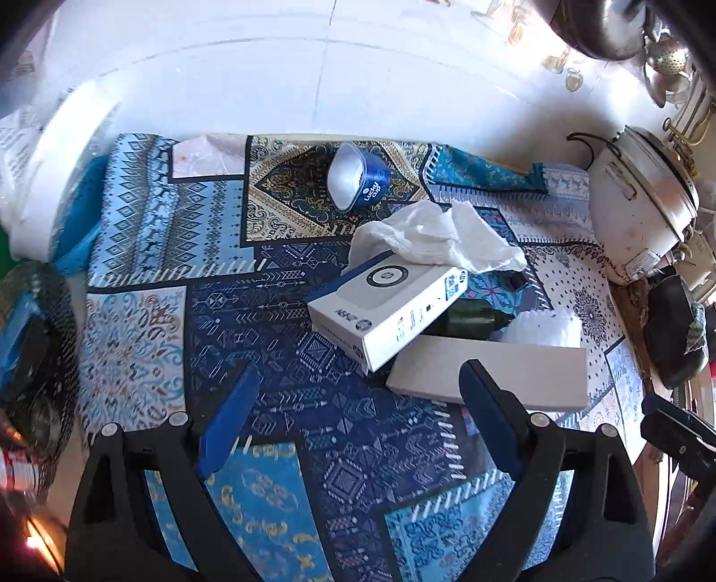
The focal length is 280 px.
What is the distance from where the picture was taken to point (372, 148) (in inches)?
13.13

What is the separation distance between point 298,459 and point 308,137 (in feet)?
1.20

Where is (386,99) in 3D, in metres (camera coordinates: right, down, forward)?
(0.036, -0.250, 0.299)

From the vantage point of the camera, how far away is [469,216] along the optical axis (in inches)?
9.91

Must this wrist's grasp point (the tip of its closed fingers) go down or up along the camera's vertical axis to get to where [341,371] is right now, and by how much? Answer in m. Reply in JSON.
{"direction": "down", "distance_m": 0.034}

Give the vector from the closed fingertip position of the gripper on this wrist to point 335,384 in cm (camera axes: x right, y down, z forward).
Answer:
(-1.9, 4.4, 9.0)

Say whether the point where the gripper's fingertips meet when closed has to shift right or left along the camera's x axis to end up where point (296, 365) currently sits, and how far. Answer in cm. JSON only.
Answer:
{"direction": "left", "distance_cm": 5.2}

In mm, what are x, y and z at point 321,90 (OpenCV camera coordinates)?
(-46, -244, 272)

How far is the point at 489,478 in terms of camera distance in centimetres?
19.6

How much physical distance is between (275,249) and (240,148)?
143 millimetres

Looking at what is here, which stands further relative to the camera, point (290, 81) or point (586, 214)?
point (586, 214)

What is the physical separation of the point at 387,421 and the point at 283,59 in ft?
1.27

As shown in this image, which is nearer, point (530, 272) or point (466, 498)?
point (466, 498)

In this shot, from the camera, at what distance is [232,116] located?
0.878 ft

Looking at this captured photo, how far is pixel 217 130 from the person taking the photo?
0.901ft

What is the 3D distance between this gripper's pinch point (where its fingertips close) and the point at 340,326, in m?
0.06

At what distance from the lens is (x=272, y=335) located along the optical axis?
0.23 meters

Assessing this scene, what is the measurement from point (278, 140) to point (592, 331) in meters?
0.54

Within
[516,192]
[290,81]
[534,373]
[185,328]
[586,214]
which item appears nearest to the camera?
[534,373]

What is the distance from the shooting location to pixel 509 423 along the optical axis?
66mm

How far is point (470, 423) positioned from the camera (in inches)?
8.81

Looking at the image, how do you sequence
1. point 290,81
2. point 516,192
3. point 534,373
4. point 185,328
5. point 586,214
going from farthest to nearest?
point 516,192, point 586,214, point 290,81, point 185,328, point 534,373

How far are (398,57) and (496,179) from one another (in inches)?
10.18

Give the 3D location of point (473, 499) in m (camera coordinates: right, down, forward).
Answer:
(0.105, 0.193, 0.184)

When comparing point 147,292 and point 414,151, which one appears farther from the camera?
point 414,151

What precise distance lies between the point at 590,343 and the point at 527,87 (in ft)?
1.36

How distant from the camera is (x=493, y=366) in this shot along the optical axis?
0.634 feet
